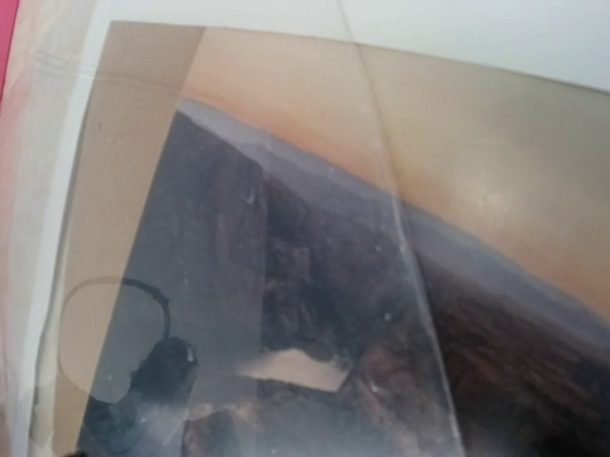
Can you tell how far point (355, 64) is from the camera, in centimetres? 13.1 centimetres
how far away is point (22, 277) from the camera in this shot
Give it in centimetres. 28.0 centimetres
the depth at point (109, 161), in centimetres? 21.0 centimetres
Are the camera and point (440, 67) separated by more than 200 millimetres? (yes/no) No
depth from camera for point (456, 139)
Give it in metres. 0.112 metres
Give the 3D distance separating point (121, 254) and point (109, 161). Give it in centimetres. 4.4 centimetres
